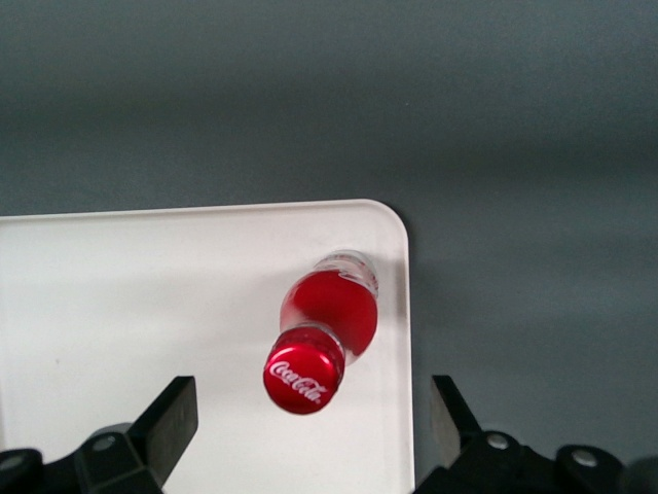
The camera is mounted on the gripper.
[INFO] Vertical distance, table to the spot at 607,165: 0 cm
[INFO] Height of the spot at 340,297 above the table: 12 cm
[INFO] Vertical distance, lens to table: 31 cm
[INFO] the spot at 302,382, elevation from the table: 19 cm
